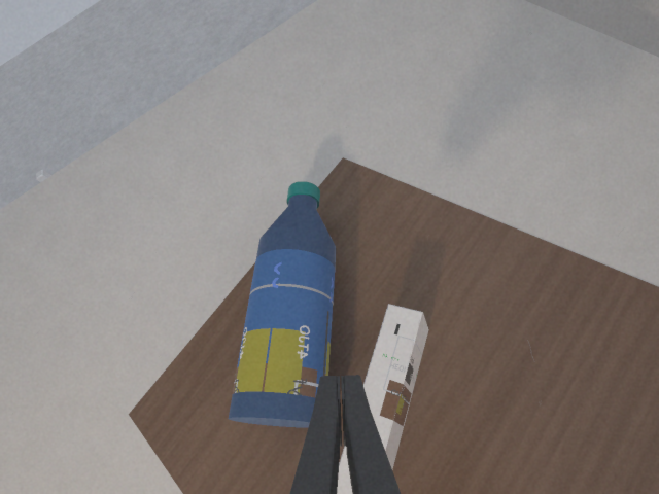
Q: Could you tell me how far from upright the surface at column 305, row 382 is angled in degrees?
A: 37 deg
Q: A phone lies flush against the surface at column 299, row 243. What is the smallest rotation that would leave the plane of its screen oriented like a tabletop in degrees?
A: 27 deg
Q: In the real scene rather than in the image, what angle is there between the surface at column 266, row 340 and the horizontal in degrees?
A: 0 deg
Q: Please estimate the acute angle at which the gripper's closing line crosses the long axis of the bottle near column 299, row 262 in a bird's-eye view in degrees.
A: 85 deg
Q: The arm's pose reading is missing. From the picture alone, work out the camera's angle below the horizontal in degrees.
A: 55 deg
